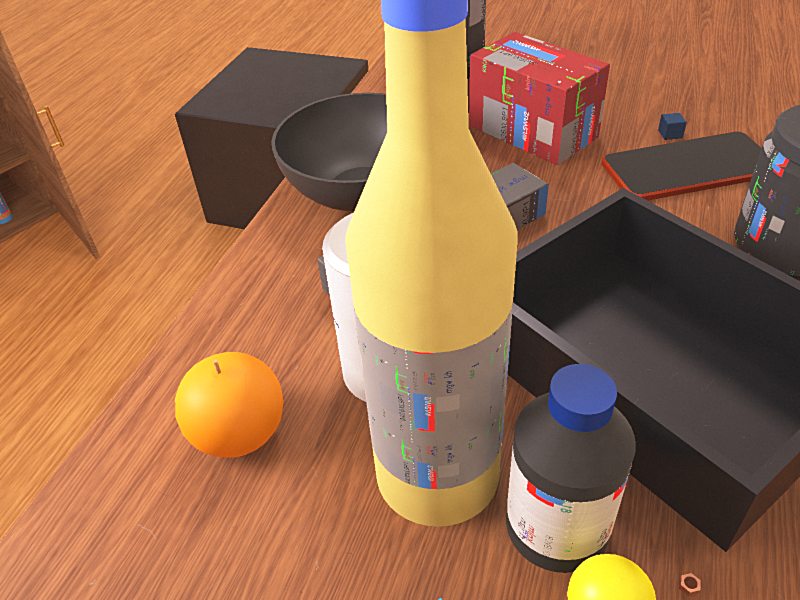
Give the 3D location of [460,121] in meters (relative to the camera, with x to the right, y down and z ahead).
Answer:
(0.023, -0.067, 0.270)

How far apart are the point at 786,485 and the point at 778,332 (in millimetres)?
120

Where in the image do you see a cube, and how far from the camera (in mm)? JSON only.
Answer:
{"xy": [672, 126], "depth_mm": 696}

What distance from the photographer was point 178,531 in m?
0.426

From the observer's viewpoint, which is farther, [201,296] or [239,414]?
[201,296]

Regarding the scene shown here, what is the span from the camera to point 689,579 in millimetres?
388

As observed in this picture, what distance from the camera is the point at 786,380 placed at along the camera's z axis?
1.576ft

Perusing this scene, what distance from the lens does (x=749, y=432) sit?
1.484ft

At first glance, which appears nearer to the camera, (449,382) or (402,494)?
(449,382)

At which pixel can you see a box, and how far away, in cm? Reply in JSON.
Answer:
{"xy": [537, 96], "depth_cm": 65.7}

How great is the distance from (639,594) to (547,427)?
92 millimetres

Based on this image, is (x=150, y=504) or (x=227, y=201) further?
(x=227, y=201)

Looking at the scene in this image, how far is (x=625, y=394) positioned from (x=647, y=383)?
0.085 m

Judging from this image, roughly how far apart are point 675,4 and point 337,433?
77.4cm

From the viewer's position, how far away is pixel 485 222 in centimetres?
29.1

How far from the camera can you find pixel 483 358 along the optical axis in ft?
1.082

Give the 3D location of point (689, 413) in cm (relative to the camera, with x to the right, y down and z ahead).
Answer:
(18.6, 7.3, 46.5)

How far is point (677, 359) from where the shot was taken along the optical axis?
0.498 metres

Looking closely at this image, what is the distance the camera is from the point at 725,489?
1.233 ft
